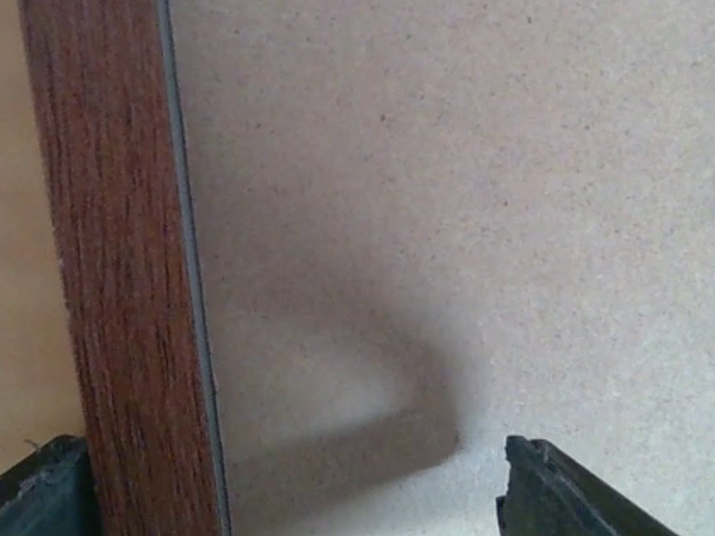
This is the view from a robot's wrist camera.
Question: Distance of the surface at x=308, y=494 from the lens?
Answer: 0.117 metres.

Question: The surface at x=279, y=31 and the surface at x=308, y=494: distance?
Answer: 0.078 metres.

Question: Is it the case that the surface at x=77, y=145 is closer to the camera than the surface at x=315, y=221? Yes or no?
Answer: Yes.

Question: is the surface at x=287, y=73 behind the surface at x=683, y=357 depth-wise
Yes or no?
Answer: No.

